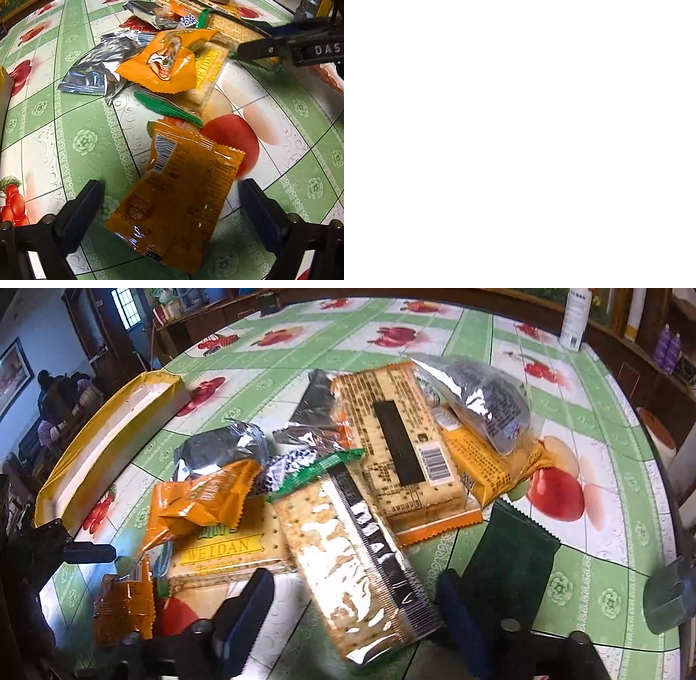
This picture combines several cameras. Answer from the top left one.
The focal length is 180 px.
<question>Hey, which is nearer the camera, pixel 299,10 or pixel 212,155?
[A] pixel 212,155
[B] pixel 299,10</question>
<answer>A</answer>
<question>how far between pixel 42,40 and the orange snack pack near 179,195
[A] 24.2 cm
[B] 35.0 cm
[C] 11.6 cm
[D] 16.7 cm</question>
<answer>B</answer>
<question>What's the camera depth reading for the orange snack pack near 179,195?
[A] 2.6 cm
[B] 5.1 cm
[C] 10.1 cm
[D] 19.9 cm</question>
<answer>C</answer>
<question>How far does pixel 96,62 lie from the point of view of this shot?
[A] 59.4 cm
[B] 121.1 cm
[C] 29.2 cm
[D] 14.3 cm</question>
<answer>D</answer>
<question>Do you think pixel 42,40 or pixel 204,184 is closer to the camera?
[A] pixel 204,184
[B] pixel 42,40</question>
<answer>A</answer>
